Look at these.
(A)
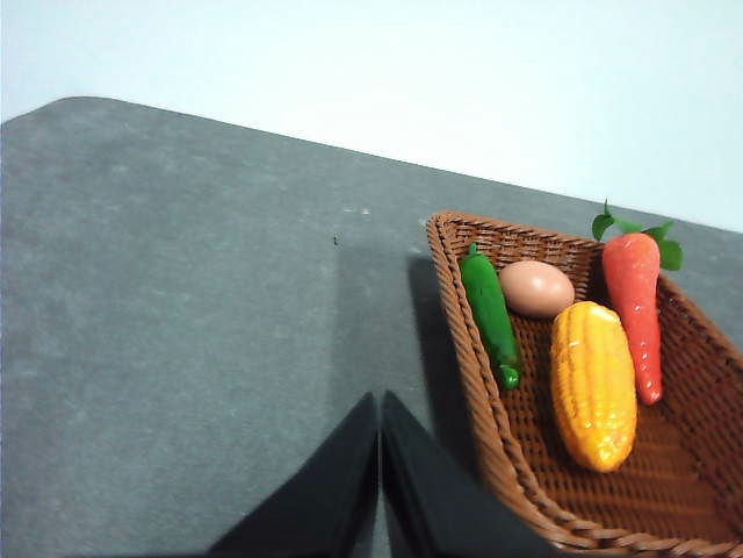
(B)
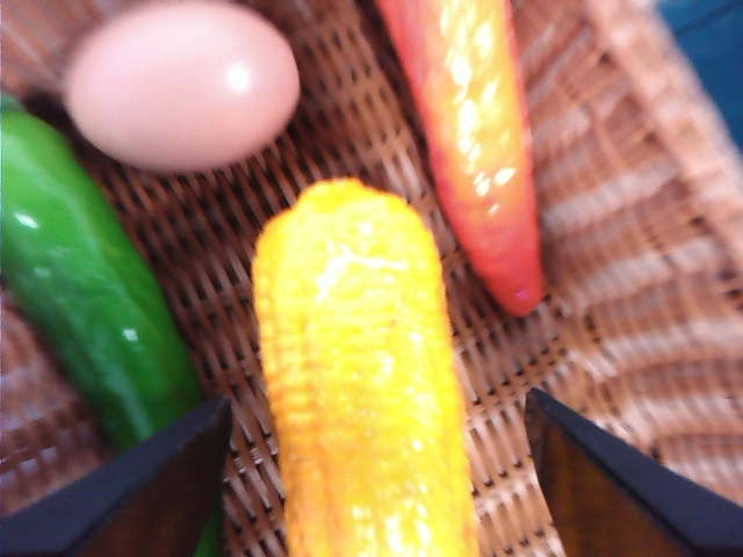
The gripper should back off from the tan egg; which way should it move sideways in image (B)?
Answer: right
